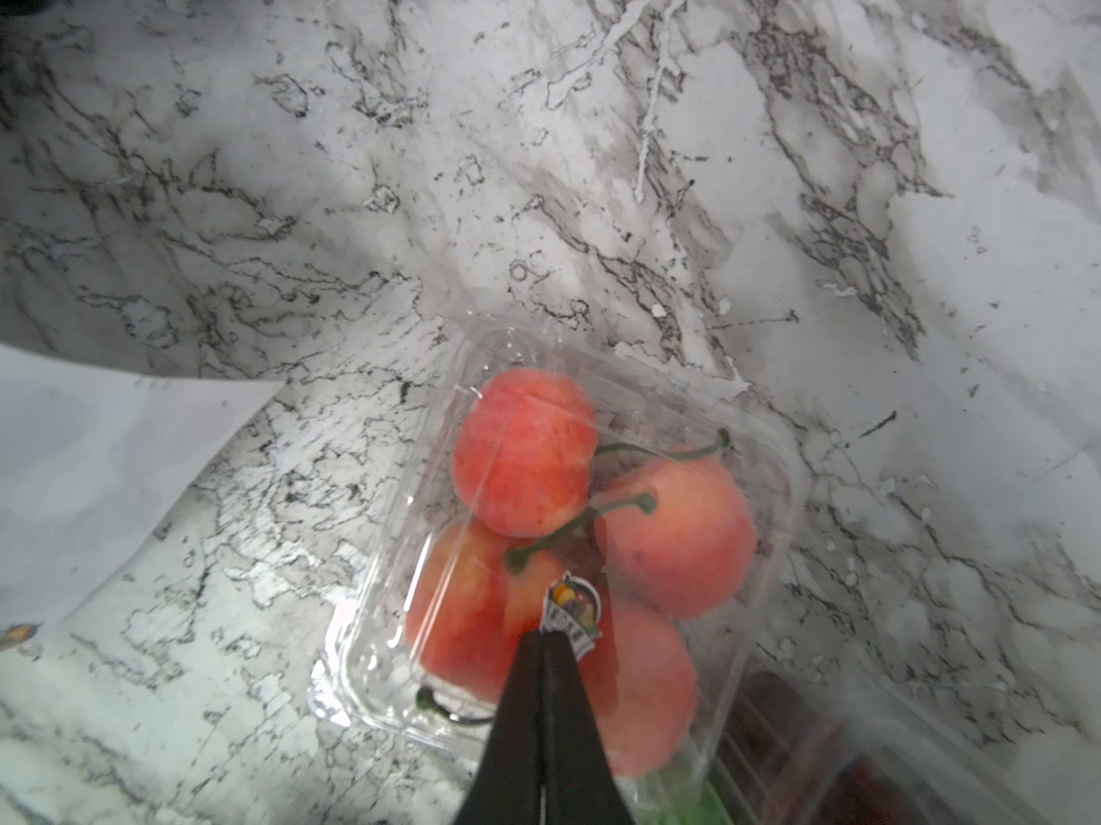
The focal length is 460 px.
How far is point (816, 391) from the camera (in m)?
0.165
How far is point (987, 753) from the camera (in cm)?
17.6
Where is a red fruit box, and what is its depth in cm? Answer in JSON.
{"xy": [524, 458], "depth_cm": 11.4}
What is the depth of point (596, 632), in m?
0.113
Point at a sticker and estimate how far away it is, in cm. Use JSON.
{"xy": [574, 608], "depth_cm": 11.2}
